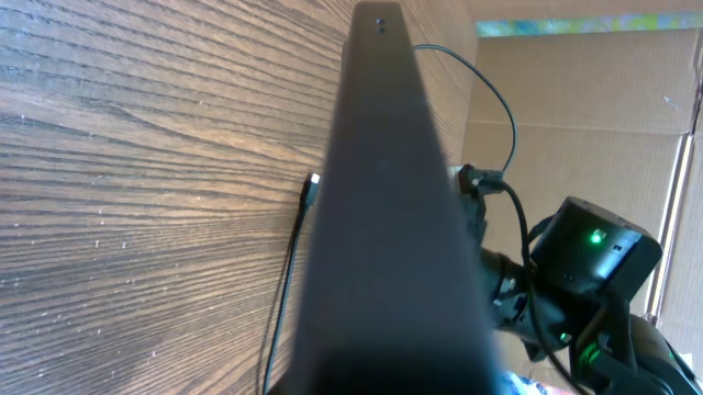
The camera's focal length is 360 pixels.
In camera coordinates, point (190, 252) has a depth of 0.215 meters.
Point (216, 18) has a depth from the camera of 0.207 meters.
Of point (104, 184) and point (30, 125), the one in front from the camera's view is point (30, 125).
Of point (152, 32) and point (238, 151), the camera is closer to point (152, 32).
